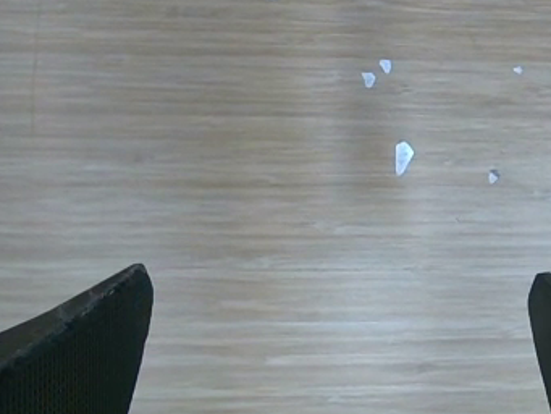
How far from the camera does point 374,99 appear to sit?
0.304 metres

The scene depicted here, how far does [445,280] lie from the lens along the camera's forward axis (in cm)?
31.4

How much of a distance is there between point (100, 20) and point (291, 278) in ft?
0.496

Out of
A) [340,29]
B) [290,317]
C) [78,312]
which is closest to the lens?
[78,312]

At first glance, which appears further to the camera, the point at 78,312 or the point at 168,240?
the point at 168,240

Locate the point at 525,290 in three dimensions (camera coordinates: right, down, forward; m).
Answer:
(0.129, 0.043, 0.313)

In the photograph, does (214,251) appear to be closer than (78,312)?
No

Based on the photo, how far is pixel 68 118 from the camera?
31.2 cm

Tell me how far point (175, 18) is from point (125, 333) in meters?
0.203

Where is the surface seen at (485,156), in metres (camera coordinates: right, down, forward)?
(0.104, -0.025, 0.304)

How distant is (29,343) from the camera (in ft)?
0.337

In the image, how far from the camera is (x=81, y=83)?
309mm

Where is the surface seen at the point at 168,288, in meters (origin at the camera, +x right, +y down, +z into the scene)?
(-0.051, 0.040, 0.321)

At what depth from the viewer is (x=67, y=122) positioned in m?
0.312

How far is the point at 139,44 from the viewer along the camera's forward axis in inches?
12.03

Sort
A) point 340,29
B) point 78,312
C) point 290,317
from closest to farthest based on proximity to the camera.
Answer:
point 78,312 → point 340,29 → point 290,317

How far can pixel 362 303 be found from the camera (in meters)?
0.318

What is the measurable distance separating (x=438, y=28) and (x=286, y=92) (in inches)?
3.12

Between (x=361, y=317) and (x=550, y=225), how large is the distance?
0.351ft

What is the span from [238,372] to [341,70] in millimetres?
159

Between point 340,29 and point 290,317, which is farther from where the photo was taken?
point 290,317

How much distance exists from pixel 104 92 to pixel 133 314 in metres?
0.191

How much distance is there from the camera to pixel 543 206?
30.6cm
